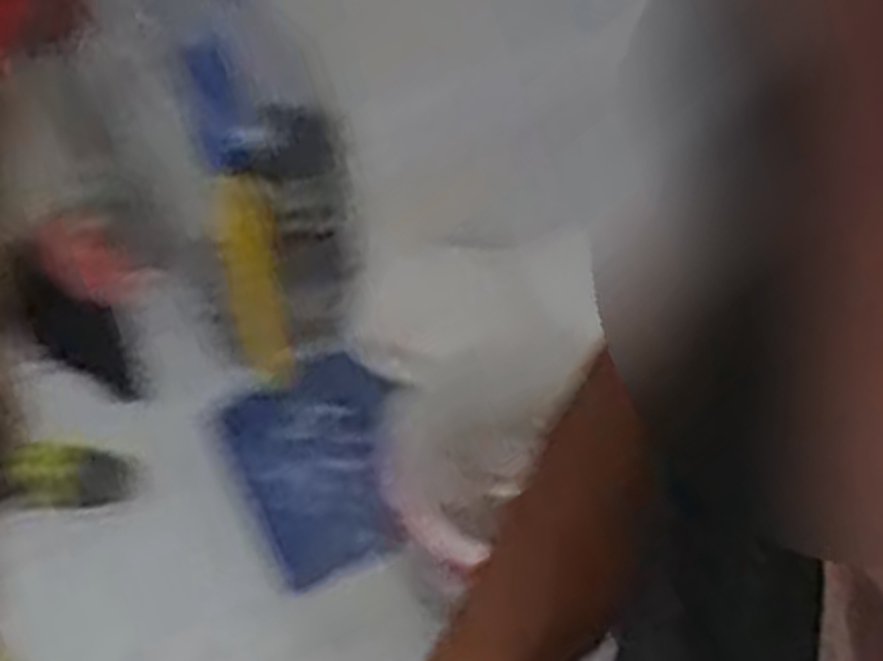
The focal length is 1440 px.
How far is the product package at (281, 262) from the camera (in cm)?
184.7
